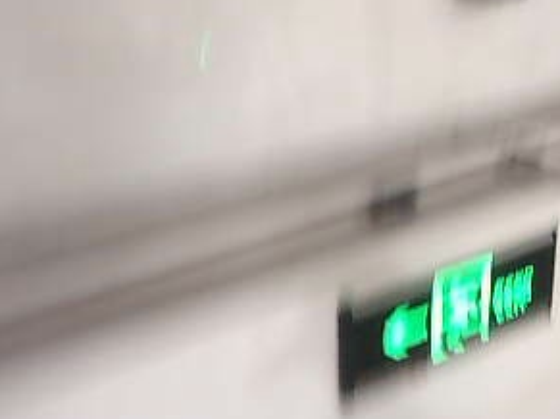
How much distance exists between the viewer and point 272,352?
34.35 inches

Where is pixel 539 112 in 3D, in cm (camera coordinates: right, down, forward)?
(19.5, -7.3, 63.7)

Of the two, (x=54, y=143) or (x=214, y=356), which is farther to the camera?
(x=214, y=356)

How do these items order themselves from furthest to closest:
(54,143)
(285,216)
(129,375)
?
(129,375) → (285,216) → (54,143)

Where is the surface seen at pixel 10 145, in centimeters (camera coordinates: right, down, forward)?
(-13.3, -3.3, 46.3)

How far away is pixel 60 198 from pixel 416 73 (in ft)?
0.768

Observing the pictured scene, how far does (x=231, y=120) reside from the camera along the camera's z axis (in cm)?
51.8

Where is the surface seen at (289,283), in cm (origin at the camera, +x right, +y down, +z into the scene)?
(0.6, 4.6, 55.3)

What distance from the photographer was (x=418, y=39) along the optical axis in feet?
1.826

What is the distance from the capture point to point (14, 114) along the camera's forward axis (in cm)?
45.7

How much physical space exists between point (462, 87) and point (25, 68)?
11.29 inches

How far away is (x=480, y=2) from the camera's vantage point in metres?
0.567

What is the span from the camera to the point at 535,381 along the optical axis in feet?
4.106

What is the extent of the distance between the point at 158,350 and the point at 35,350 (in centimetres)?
30.8

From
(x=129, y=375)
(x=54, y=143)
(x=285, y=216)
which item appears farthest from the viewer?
(x=129, y=375)

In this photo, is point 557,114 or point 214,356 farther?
point 214,356

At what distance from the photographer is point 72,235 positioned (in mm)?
502

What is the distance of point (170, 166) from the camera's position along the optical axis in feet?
1.682

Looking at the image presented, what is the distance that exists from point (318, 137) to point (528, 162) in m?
0.168

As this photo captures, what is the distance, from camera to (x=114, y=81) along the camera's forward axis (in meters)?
0.474

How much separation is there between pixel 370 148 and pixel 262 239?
0.093 metres

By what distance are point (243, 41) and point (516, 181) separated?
0.228 meters
